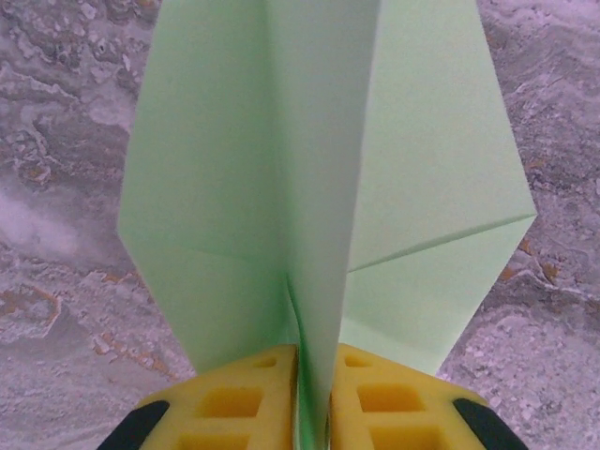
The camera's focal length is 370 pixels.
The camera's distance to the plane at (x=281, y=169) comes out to 86 millimetres.
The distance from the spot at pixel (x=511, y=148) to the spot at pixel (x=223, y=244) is 87 millimetres.
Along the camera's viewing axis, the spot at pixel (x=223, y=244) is 86 millimetres out.
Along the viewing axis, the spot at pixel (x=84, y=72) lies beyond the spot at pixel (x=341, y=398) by 29 millimetres.
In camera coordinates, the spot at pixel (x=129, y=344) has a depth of 106 millimetres.
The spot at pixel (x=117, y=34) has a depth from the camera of 92 millimetres.
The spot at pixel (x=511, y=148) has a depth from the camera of 107 millimetres.
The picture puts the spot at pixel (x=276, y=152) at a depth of 84 millimetres.
